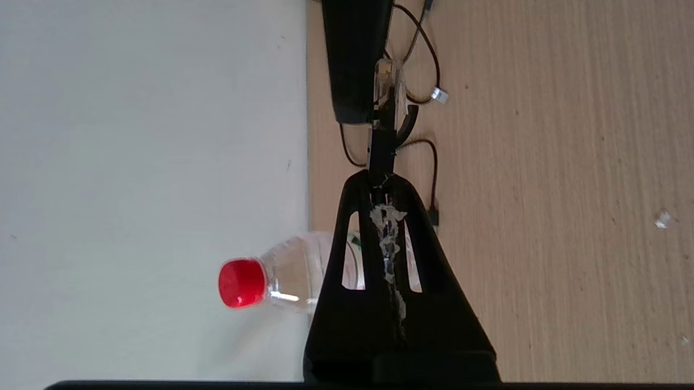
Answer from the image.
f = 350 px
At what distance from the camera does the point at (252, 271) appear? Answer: 0.242 m
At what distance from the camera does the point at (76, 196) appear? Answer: 0.350 m
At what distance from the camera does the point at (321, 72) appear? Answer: 0.558 m
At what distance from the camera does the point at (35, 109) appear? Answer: 0.336 m
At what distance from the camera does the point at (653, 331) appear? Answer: 0.251 m
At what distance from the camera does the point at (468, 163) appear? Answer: 0.365 m
